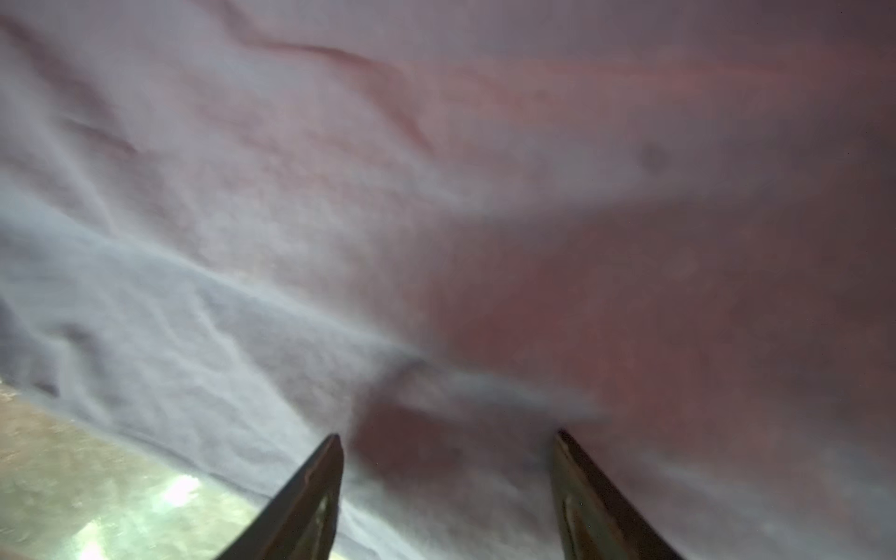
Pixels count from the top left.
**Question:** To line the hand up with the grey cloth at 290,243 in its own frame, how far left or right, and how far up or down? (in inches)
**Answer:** The gripper should go 1.8 inches to the left and 2.1 inches up.

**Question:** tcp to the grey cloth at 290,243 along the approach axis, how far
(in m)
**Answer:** Around 0.028 meters to go.

